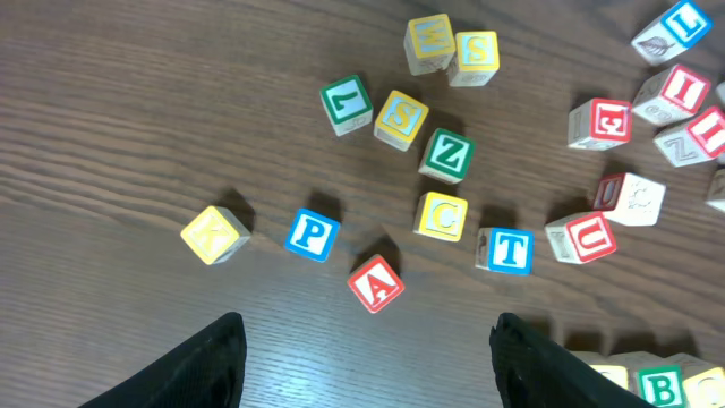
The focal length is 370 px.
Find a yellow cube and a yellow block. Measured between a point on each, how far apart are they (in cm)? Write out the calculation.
Yellow cube: at (442, 209), depth ≈ 25.9 cm
Yellow block: at (477, 43), depth ≈ 26.9 cm
Gap across the image ≈ 12.5 cm
Depth gap = 26.9 - 25.9 = 1.0 cm
Distance = sqrt(gap across the image^2 + depth gap^2) = sqrt(12.5^2 + 1.0^2) = 12.5 cm
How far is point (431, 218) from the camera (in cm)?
25.8
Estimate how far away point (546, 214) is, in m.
0.291
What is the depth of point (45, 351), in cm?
27.4
